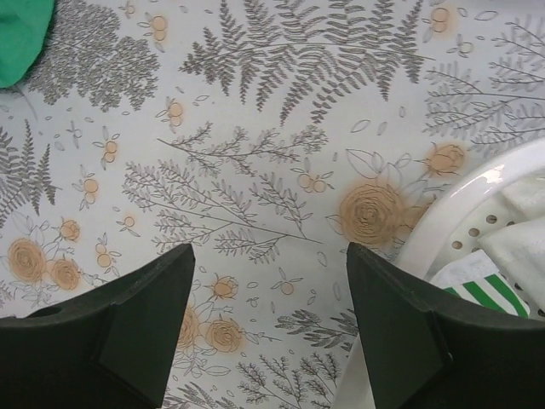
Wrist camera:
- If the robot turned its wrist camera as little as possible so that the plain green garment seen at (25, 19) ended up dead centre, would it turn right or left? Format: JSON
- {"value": "left"}
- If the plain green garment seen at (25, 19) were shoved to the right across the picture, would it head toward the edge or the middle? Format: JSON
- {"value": "the middle"}
